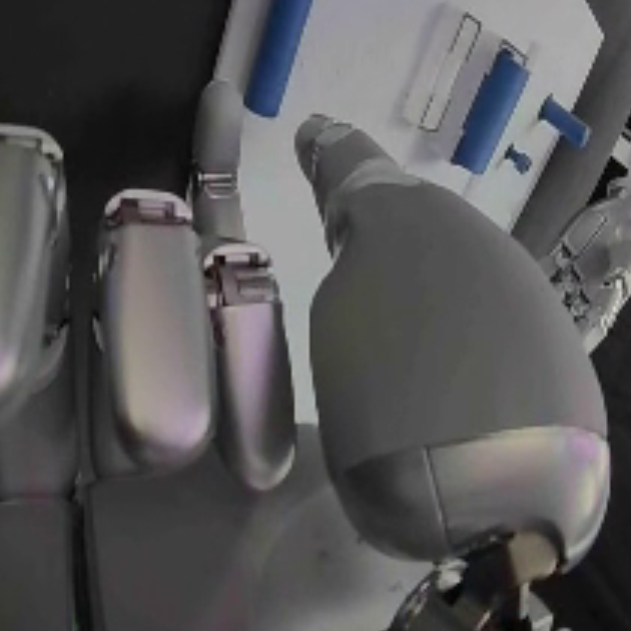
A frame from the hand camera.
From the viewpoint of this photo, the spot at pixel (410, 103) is 0.20m away.
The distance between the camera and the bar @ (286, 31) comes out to 0.12m.
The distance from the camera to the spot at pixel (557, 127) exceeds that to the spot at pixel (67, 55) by 0.18m.
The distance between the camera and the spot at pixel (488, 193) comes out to 0.33m.
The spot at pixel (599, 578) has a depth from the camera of 0.89m.
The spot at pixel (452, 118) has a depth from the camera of 0.22m.
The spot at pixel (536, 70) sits 0.26m from the camera.
